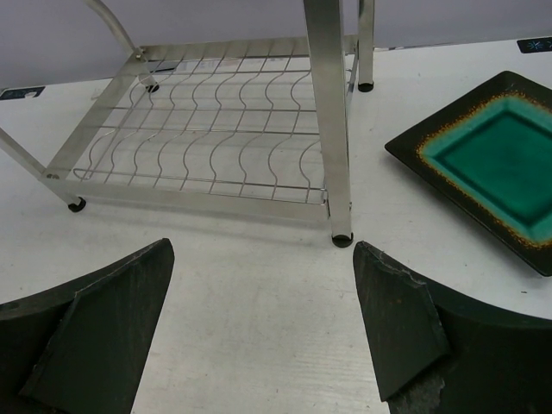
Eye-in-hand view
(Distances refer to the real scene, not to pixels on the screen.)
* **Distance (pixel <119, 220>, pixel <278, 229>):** 22.2 cm
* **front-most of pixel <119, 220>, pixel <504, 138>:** Pixel <504, 138>
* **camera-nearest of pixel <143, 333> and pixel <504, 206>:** Pixel <143, 333>
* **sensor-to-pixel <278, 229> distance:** 39.7 cm
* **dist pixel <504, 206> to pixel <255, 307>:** 27.5 cm
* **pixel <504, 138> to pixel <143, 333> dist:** 43.5 cm
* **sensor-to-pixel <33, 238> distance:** 46.9 cm
